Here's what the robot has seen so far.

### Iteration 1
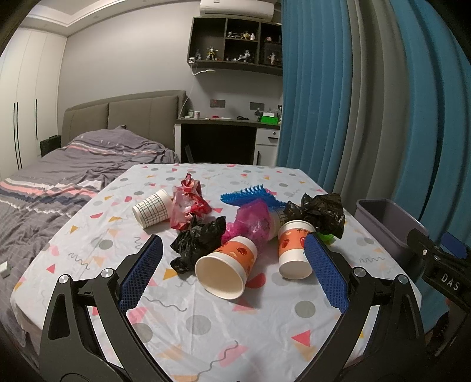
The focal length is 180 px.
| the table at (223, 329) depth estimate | 18 cm |
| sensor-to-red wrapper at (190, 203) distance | 37 cm |
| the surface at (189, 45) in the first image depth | 138 cm |

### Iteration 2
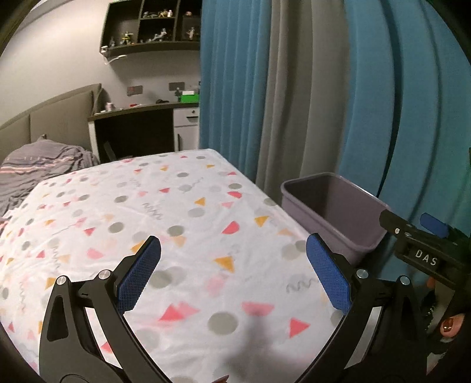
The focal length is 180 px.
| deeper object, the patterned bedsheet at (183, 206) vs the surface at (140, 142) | the surface at (140, 142) |
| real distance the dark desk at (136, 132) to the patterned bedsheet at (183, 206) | 141 cm |
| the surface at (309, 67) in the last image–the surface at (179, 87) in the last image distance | 166 cm |
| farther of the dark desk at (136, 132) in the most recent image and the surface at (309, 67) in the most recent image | the dark desk at (136, 132) in the most recent image |
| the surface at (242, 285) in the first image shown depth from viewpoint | 21 cm |
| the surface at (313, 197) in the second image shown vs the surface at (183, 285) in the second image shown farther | the surface at (313, 197) in the second image shown |
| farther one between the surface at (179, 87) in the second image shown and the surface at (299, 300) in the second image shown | the surface at (179, 87) in the second image shown |
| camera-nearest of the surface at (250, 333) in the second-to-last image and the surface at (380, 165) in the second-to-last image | the surface at (250, 333) in the second-to-last image |
